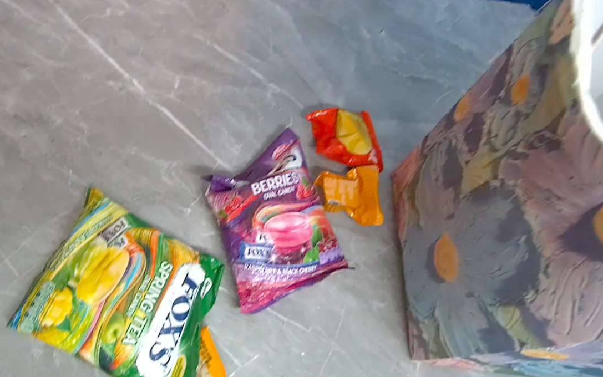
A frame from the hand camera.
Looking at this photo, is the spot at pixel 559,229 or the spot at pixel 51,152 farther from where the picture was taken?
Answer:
Of the spot at pixel 559,229 and the spot at pixel 51,152, the one sitting further away is the spot at pixel 51,152.
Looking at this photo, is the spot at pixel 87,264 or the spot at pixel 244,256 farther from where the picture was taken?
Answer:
Of the spot at pixel 87,264 and the spot at pixel 244,256, the one sitting further away is the spot at pixel 244,256.
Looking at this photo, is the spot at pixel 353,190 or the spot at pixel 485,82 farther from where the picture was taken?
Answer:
Of the spot at pixel 353,190 and the spot at pixel 485,82, the one sitting further away is the spot at pixel 353,190.
